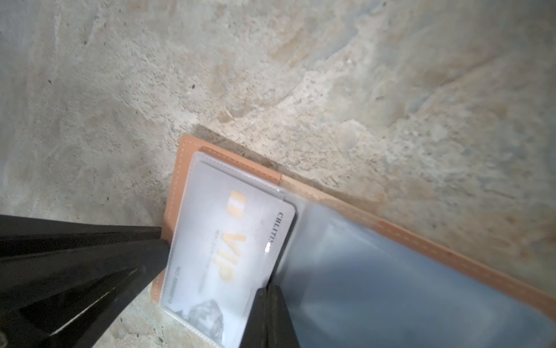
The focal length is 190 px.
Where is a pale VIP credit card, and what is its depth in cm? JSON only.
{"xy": [234, 221], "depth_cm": 9.8}
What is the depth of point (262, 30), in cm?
9.3
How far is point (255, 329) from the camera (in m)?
0.066
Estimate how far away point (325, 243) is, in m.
0.087
